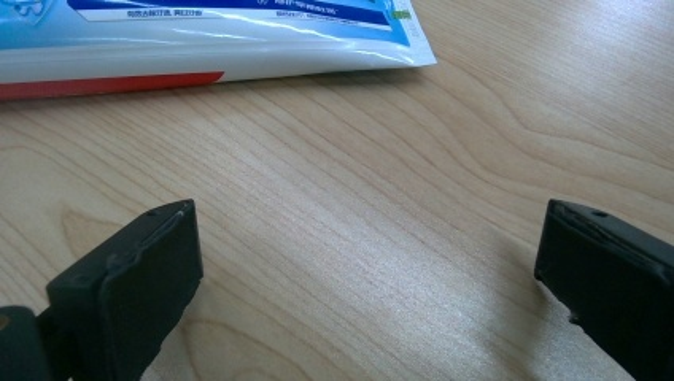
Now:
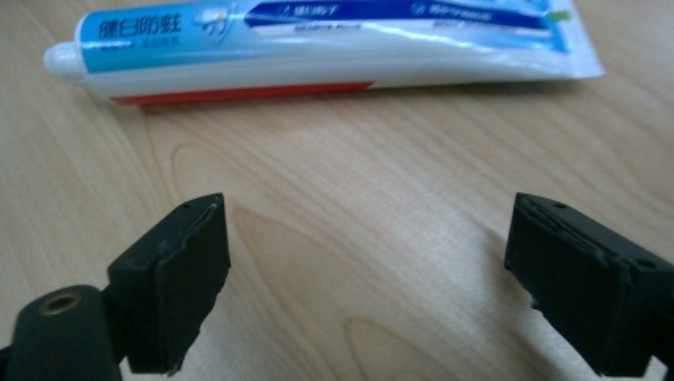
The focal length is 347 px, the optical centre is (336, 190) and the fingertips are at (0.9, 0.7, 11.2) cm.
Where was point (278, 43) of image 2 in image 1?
[110, 28]
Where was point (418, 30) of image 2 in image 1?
[262, 18]
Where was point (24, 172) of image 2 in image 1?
out of view
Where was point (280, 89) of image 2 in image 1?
[122, 81]
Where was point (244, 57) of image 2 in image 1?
[71, 43]
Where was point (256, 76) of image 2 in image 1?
[89, 66]
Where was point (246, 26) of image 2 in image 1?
[70, 8]
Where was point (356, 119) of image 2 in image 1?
[211, 113]
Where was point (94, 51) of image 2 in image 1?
out of view
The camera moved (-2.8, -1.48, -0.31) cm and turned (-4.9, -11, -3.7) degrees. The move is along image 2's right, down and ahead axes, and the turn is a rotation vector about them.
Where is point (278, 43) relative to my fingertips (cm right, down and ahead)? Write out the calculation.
In image 1: (110, 28)
Lens distortion: small
With the camera's turn undone = (110, 28) rotated by (4.9, 11, 3.7) degrees = (199, -4)
Shift in x = 199 - 278 = -79 px
Pixels from centre = 199 - 336 = -137 px
Depth = (focal length * move right - pixels from centre * move ahead) / shift = (347 * (-2.8) - (-137) * (-0.31)) / (-79) = (-971.6 - 42.47) / (-79) = -1014.07 / (-79) = 12.8 cm
Right of the camera = (x - centre x) * depth / focal length = (278 - 336) * 12.8 / 347 = -2.1 cm
Down from the camera = (y - centre y) * depth / focal length = (43 - 190) * 12.8 / 347 = -5.4 cm
Offset = (right, down, depth) - fingertips = (-2.1, -5.4, 12.8) - (0.9, 0.7, 11.2) = (-3.0, -6.1, 1.6) cm
Between the fingers? no
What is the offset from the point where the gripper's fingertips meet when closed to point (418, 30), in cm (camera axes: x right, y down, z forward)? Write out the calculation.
In image 1: (262, 18)
Lens distortion: small
With the camera's turn undone = (262, 18) rotated by (4.9, 11, 3.7) degrees = (340, -19)
Shift in x = 340 - 418 = -78 px
Pixels from centre = 340 - 336 = 4 px
Depth = (focal length * move right - pixels from centre * move ahead) / shift = (347 * (-2.8) - 4 * (-0.31)) / (-78) = (-971.6 - (-1.24)) / (-78) = -970.36 / (-78) = 12.4 cm
Right of the camera = (x - centre x) * depth / focal length = (418 - 336) * 12.4 / 347 = 2.9 cm
Down from the camera = (y - centre y) * depth / focal length = (30 - 190) * 12.4 / 347 = -5.7 cm
Offset = (right, down, depth) - fingertips = (2.9, -5.7, 12.4) - (0.9, 0.7, 11.2) = (2.0, -6.4, 1.2) cm
Between the fingers? no
